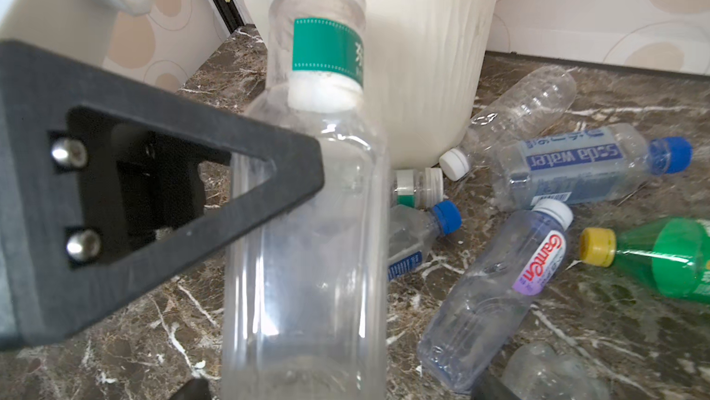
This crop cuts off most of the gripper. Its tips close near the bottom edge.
TCP advance needed to reach the blue-capped bottle at <588, 166>: 8.1 in
end effector lateral offset to the green bottle at <706, 261>: 10.4 in right
the blue-capped bottle at <588, 166> left/right of gripper: right
